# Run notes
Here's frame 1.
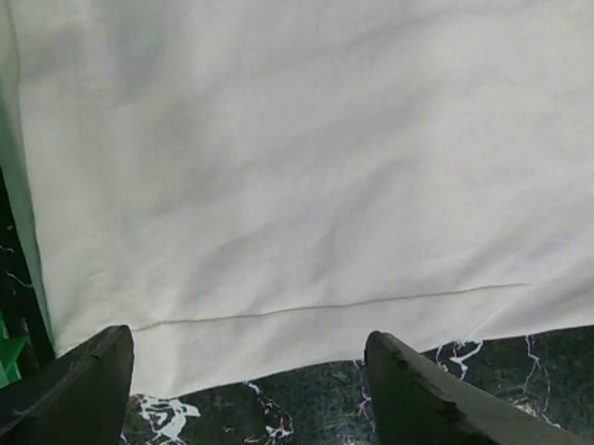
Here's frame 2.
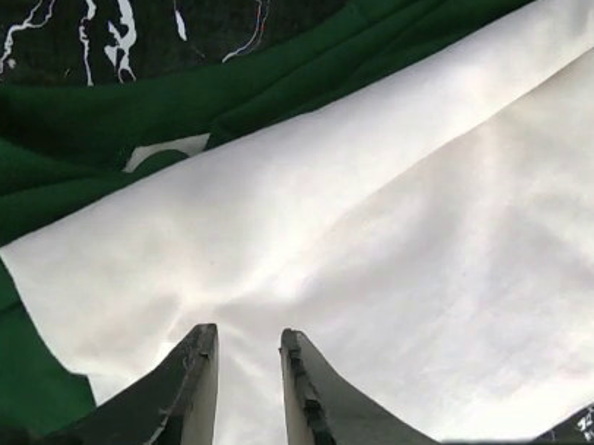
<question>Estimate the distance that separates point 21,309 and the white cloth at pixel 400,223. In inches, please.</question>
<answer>5.8</answer>
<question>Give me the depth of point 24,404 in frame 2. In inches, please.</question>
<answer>8.3</answer>
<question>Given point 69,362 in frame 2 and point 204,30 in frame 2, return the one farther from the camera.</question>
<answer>point 204,30 in frame 2</answer>
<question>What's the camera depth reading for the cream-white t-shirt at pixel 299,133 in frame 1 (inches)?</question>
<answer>8.8</answer>
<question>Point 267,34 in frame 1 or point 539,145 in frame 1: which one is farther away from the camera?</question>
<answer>point 539,145 in frame 1</answer>
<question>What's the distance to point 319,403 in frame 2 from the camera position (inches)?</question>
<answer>3.7</answer>
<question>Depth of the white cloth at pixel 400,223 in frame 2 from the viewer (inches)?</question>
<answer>8.4</answer>
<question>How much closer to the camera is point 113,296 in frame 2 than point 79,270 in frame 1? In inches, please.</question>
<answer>1.9</answer>
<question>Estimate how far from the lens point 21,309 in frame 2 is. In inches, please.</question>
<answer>8.2</answer>
